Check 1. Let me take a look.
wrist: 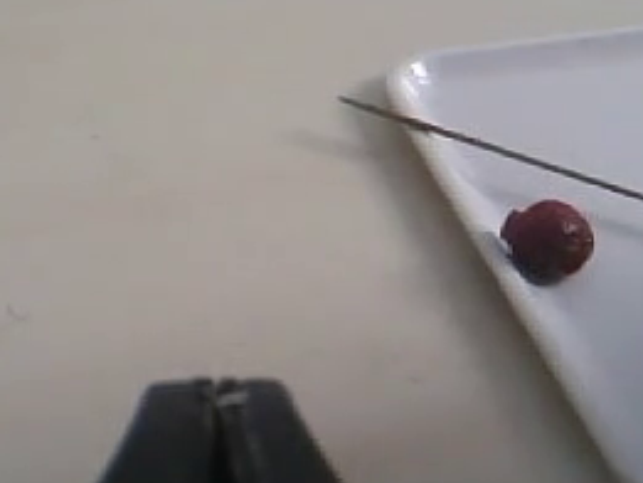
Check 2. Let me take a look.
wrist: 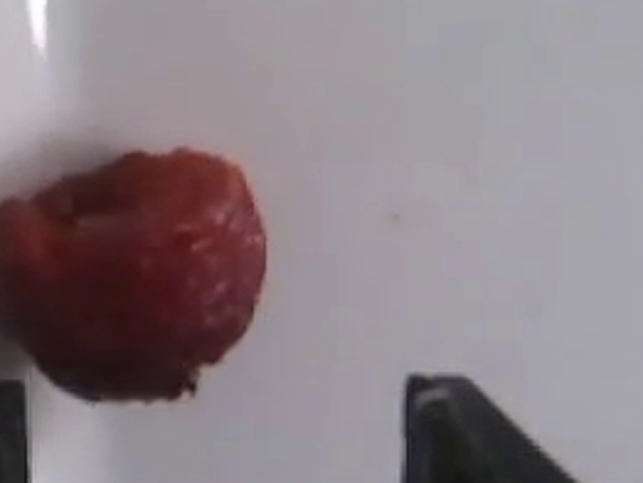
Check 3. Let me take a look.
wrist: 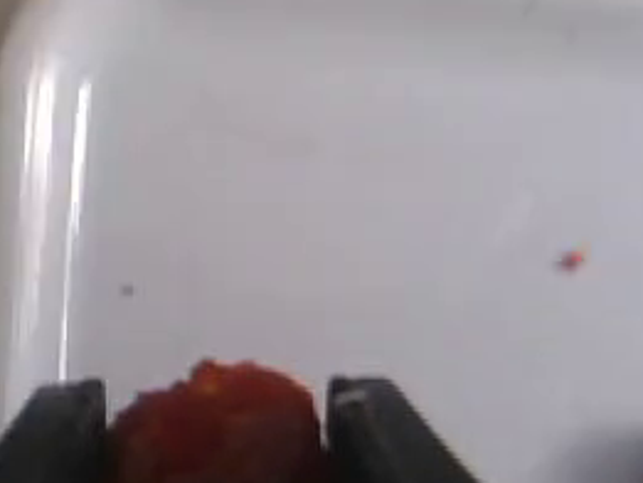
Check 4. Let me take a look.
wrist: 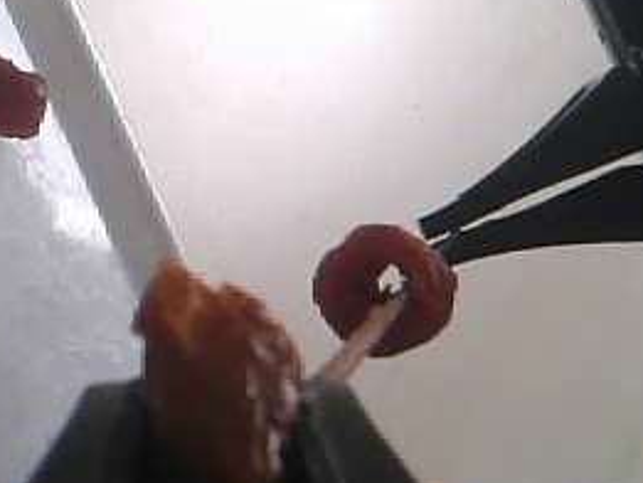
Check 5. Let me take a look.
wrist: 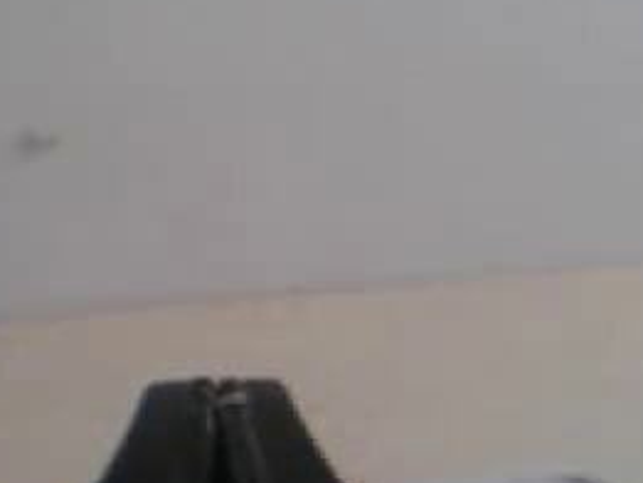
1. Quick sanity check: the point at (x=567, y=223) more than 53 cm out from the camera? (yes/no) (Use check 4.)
no
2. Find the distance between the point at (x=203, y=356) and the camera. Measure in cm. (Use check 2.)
about 12.7 cm
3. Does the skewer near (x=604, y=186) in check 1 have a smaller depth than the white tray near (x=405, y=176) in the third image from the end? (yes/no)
no
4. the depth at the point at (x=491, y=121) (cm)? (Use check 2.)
about 14.6 cm
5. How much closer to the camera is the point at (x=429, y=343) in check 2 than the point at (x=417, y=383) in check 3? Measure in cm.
7.8 cm
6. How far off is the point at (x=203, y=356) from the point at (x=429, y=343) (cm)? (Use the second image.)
about 3.9 cm
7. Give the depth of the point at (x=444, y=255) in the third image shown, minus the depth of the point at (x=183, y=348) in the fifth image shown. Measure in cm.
-48.8 cm
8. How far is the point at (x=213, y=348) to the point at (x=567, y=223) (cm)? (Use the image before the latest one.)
about 22.9 cm
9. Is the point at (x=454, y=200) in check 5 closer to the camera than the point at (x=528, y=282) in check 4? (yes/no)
no
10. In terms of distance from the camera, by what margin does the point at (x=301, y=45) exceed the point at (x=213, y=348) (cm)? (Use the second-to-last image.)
about 37.7 cm
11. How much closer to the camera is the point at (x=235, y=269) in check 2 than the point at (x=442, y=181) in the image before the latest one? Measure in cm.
44.1 cm
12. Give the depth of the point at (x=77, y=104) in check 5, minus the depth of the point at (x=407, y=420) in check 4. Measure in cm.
17.6 cm
